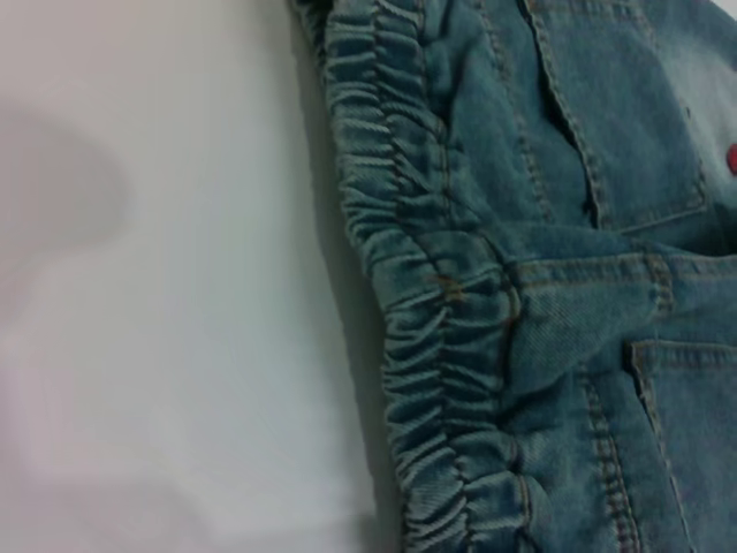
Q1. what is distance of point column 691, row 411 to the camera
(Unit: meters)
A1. About 0.350 metres from the camera.

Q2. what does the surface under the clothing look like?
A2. a plain, whitish surface

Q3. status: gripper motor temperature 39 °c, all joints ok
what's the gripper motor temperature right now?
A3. the gripper motor is at 39 °c.

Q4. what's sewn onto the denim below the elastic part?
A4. patch pockets

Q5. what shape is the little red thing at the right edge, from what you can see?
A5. rounded

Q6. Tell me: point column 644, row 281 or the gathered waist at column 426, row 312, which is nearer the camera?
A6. Going with the gathered waist at column 426, row 312.

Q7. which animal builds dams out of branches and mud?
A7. a beaver

